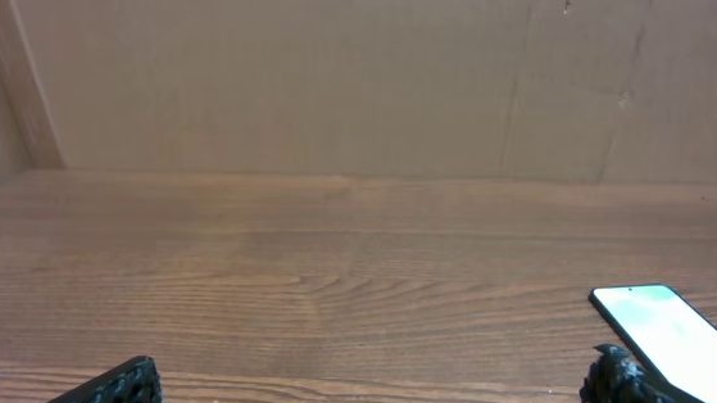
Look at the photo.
**Question:** what sideways move puts the gripper in line with the phone? In centimeters, please. Use signs: + is right.
**Answer:** 24.2

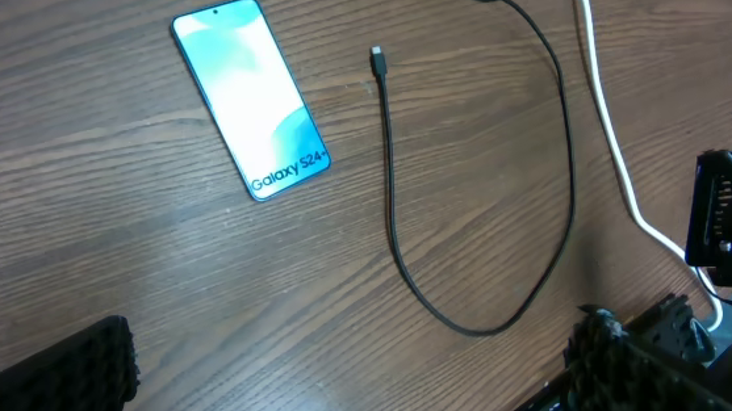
**Question:** what sideways move puts the gripper in line with the phone? In centimeters, please. Positive means right.
**Answer:** -6.6

